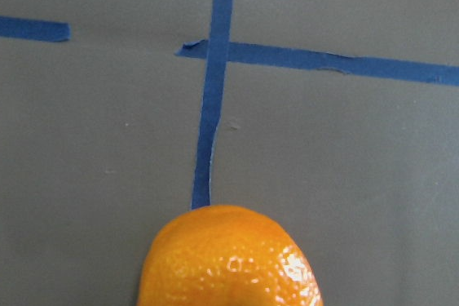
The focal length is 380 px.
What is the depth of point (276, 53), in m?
0.187
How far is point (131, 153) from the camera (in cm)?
18.2
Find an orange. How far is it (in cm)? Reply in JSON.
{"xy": [220, 260], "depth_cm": 13.3}
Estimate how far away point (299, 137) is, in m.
0.187
